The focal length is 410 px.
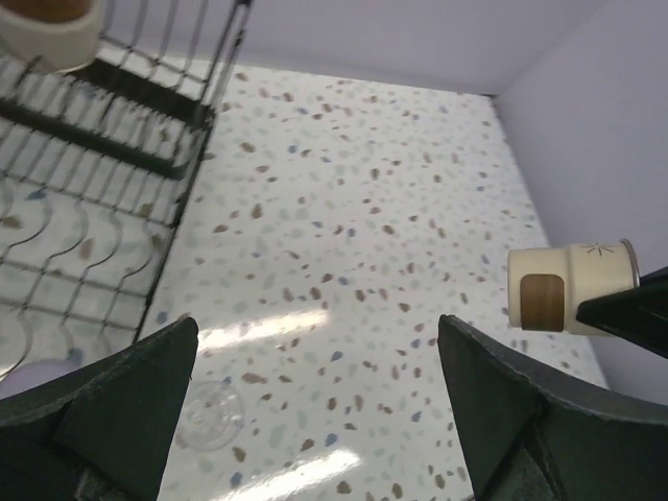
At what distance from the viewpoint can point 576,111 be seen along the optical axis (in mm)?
830

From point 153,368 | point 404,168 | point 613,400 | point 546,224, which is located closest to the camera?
point 613,400

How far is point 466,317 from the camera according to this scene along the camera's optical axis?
0.675 m

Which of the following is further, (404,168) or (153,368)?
(404,168)

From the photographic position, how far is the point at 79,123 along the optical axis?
1.604 ft

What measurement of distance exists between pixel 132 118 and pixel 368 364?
45.2 cm

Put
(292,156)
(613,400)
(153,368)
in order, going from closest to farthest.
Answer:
(613,400), (153,368), (292,156)

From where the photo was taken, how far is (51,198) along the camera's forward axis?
1.471ft

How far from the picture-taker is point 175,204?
510 mm

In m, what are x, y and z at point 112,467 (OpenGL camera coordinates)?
(-0.052, -0.048, -0.091)

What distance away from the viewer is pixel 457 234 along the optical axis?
0.735m

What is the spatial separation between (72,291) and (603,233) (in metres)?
0.895

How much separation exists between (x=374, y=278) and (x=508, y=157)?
49.5cm

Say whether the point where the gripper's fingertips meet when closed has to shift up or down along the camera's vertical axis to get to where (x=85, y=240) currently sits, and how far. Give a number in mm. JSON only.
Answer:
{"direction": "up", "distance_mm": 39}

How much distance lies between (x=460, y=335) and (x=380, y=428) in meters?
0.468

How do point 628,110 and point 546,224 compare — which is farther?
point 546,224

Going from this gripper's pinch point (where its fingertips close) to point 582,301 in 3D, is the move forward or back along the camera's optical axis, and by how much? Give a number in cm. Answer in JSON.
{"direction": "forward", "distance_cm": 13.7}

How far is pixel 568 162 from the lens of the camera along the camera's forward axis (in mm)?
852

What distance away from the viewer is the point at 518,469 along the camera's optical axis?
0.083m

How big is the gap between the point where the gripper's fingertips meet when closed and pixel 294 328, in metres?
0.392

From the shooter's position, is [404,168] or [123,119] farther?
[404,168]

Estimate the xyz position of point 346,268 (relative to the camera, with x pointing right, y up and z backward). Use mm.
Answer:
(8, -22, -598)

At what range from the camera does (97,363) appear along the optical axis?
0.100 metres

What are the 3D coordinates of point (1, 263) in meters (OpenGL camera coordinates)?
(-0.343, -0.010, -0.407)

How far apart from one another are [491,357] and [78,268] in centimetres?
46.7

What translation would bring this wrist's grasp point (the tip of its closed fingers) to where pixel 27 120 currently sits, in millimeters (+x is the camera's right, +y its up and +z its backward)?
(-179, 104, -92)
